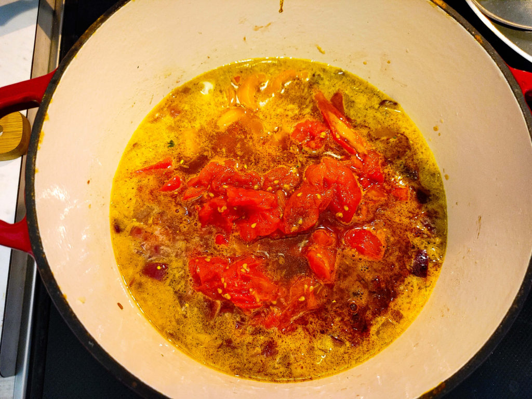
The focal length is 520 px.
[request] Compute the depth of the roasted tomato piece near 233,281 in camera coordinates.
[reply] ~0.33 m
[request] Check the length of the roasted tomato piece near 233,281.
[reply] ~0.06 m
